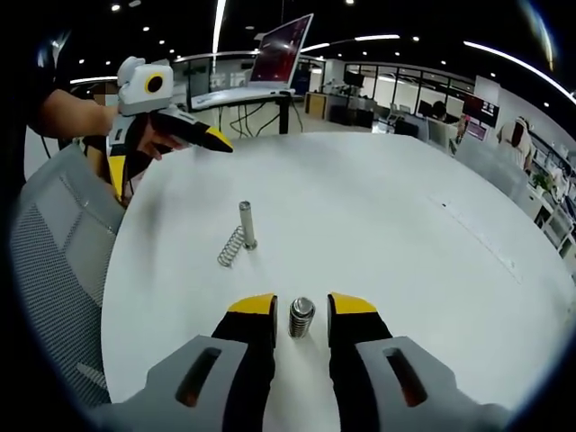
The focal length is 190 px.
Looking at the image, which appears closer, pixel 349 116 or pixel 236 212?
pixel 236 212

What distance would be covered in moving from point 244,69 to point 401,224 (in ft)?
19.657

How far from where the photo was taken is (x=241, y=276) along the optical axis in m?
0.180

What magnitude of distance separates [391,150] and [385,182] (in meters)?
0.297

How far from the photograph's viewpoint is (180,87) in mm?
3897

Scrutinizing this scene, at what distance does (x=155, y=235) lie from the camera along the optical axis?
0.209 metres

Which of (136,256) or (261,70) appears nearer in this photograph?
(136,256)

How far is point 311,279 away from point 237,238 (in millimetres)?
95

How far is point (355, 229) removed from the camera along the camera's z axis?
249mm

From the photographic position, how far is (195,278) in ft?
0.558

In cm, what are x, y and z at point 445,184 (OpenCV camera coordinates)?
(42.2, -7.9, 41.5)

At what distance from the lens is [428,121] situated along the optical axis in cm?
178.2

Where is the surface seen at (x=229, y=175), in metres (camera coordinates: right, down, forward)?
(-0.126, -0.070, 0.349)

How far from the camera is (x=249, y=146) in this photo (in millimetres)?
500

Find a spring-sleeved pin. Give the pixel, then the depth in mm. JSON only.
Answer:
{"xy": [301, 319], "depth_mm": 104}

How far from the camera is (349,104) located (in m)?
4.384

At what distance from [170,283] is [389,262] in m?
0.247

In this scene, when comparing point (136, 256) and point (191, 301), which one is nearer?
point (191, 301)
